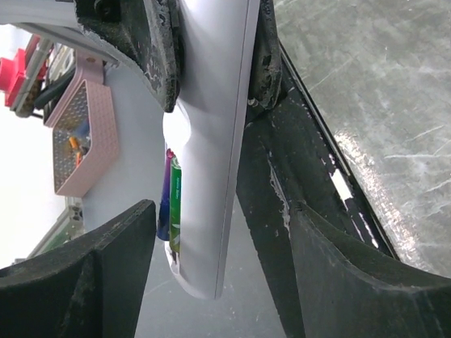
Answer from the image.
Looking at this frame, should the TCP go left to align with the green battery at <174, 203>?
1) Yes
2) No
1
